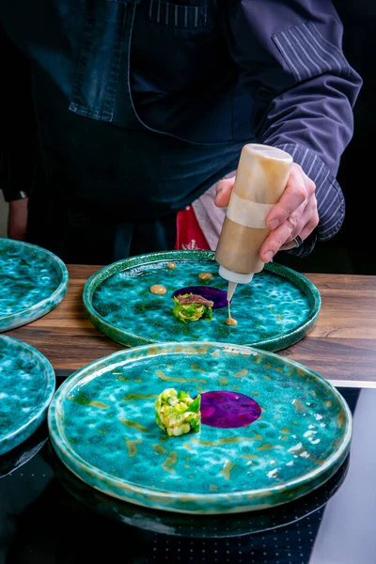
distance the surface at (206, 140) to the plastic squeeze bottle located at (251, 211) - 46.4 centimetres
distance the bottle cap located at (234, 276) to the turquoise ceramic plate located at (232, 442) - 25.4 centimetres
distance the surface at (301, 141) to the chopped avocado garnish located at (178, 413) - 44.4 centimetres
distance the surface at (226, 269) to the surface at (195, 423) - 24.9 centimetres
